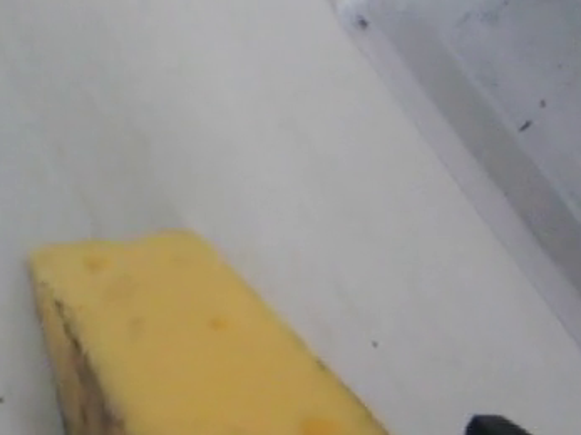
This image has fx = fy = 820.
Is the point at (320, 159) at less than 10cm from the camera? no
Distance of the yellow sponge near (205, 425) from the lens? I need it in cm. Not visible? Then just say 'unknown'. roughly 10.9cm
